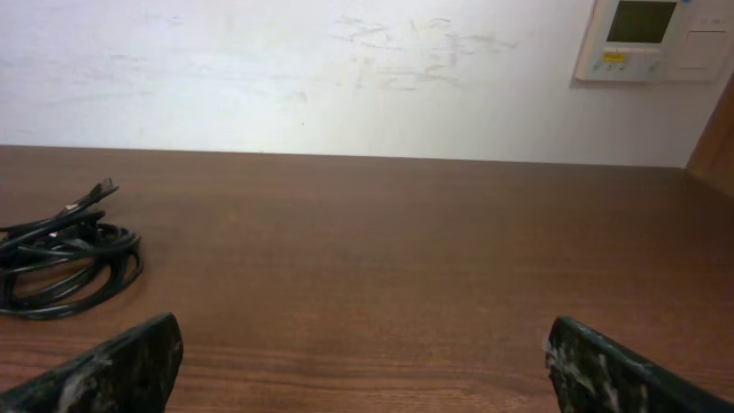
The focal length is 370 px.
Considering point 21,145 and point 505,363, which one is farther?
point 21,145

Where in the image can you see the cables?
(52,243)

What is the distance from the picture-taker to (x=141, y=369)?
0.079 metres

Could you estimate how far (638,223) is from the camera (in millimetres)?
476

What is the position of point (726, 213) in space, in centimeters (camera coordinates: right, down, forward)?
(49.8, 1.2, 50.6)

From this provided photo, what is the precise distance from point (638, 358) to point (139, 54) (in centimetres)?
66.3

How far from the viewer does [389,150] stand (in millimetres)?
625

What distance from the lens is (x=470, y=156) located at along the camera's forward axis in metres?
0.629

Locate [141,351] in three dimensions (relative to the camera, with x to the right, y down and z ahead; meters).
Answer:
(-0.048, 0.031, 0.079)

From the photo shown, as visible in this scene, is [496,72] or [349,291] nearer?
[349,291]

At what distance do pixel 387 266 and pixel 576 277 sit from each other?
19.4 cm

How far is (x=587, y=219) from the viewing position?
18.78 inches

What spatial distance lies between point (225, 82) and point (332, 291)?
39.3cm

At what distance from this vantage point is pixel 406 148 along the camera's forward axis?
0.623 metres

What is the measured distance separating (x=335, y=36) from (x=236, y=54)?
0.489ft

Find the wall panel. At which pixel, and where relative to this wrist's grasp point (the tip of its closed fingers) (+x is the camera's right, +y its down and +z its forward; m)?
(654,41), offset (0.410, -0.265, 0.425)

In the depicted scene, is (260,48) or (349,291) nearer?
(349,291)

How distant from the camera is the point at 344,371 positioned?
27.6 centimetres

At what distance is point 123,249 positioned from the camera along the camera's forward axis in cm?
35.5
